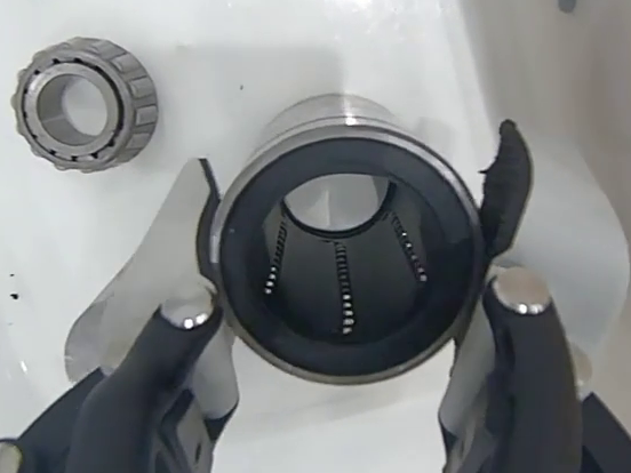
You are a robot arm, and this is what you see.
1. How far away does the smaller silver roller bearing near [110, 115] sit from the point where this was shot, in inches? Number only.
5.8
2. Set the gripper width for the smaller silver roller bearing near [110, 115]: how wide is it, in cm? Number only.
3.7
